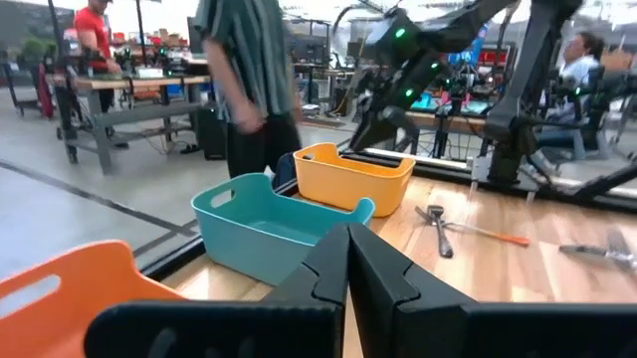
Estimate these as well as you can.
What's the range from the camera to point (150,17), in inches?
Maybe 162.4 inches.
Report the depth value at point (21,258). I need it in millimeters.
Approximately 1803 millimeters.
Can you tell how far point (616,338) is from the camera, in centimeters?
It's about 3.6 centimeters away.
